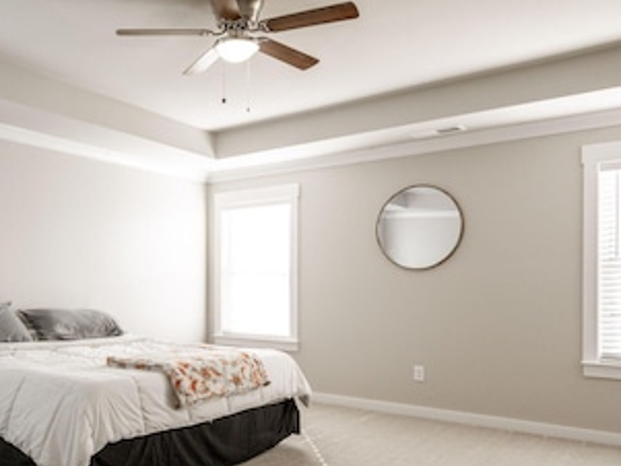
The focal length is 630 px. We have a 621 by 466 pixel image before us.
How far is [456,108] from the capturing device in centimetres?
500

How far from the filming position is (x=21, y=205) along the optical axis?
188 inches

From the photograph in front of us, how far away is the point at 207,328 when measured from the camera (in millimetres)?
6806

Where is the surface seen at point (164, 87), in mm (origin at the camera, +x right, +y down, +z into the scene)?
(-1107, -1079, 4667)

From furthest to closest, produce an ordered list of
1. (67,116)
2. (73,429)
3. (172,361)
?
(67,116) > (172,361) > (73,429)

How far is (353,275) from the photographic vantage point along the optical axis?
5930 mm

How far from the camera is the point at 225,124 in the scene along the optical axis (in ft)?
19.3

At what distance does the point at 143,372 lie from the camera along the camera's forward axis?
3.32 metres

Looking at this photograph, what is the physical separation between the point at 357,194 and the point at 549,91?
1.81m

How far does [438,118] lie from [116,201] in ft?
9.31

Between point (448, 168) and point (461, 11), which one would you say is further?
point (448, 168)

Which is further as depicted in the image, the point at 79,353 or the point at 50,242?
the point at 50,242

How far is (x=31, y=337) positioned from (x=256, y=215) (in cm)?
291

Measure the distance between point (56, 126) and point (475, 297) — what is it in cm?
358

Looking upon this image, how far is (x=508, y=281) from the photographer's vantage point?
5.29 m

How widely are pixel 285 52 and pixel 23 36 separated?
5.14 ft

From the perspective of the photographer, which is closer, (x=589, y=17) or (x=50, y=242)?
(x=589, y=17)

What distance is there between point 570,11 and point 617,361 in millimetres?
2444

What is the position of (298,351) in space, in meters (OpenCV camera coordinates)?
(-0.15, 1.16, 6.15)

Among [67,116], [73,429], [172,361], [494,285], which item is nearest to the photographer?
[73,429]

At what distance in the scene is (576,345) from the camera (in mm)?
5024

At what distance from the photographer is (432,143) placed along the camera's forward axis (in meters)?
5.63

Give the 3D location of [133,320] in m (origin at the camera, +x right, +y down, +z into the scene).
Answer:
(-1.71, 0.84, 5.79)
